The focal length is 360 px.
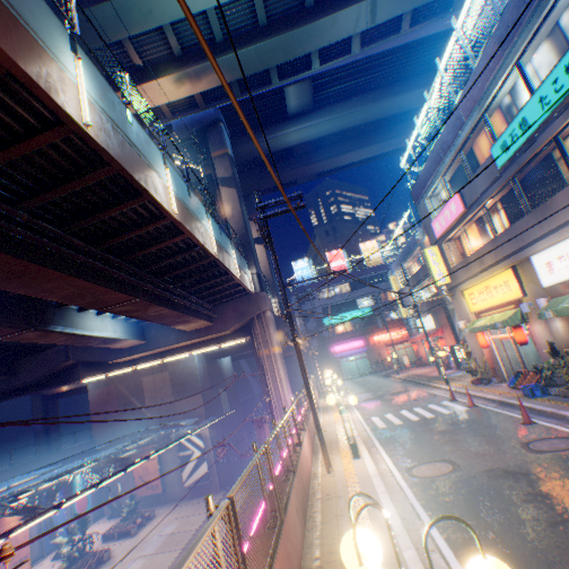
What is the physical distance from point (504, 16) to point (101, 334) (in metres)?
23.6

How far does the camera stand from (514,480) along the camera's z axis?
868 cm

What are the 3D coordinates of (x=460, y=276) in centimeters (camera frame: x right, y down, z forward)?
(989, -50, 2149)

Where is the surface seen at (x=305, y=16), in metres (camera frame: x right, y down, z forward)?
(1.20, -16.73, 22.59)

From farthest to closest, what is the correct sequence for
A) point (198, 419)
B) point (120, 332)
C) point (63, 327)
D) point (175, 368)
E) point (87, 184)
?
point (175, 368)
point (198, 419)
point (120, 332)
point (63, 327)
point (87, 184)

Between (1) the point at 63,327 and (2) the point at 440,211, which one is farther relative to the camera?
(2) the point at 440,211

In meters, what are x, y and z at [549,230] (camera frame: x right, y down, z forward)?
(9.16, -1.88, 13.40)

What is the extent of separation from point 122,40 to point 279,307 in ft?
92.9

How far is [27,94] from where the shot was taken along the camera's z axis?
265 inches

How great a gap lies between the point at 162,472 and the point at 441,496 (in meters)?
33.2

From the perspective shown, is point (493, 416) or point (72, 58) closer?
point (72, 58)

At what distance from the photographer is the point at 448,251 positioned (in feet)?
74.6

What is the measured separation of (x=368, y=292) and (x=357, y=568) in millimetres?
57908

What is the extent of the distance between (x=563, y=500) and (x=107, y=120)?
1298 centimetres

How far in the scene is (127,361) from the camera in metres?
28.2

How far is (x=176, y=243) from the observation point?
15491mm

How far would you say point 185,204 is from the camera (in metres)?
14.3

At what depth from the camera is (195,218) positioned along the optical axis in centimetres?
1545

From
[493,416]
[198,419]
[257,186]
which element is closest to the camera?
[493,416]

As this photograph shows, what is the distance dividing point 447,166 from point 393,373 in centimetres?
2991

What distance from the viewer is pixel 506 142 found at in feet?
46.4

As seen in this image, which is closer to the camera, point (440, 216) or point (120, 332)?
point (440, 216)

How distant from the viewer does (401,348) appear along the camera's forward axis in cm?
5699
